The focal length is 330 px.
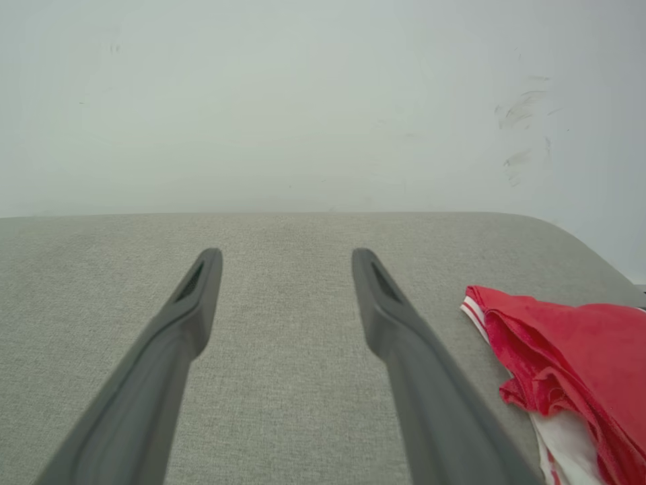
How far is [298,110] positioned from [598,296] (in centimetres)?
51.3

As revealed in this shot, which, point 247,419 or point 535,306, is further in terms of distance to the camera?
point 535,306

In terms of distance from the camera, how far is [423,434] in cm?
6.4

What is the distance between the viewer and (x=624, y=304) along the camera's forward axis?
35.4 cm

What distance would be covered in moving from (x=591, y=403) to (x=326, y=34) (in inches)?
23.02

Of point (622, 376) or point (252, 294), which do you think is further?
point (252, 294)

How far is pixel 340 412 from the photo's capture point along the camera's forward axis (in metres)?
0.24

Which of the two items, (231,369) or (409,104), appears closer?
(231,369)

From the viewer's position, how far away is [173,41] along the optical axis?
549 millimetres

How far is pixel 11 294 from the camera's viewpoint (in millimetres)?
324

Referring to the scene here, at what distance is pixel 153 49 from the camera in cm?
55.3

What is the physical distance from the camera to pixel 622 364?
9.57 inches

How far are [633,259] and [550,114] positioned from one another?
415 millimetres

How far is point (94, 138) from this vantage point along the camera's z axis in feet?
2.08

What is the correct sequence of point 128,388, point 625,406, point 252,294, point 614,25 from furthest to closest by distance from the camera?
point 614,25 > point 252,294 > point 625,406 > point 128,388

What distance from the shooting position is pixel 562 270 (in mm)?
394

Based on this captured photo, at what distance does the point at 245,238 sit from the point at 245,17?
39.1 cm

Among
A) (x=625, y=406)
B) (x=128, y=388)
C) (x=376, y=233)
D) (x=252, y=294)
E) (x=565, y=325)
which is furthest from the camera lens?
(x=376, y=233)

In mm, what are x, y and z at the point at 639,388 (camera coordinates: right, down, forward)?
(204, 94, 225)

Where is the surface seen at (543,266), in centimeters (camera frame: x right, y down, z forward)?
(24.8, 2.7, 39.8)

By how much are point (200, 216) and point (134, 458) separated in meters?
0.49

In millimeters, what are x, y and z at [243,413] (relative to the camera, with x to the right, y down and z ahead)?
(-57, 123, 230)

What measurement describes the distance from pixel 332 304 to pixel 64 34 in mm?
694
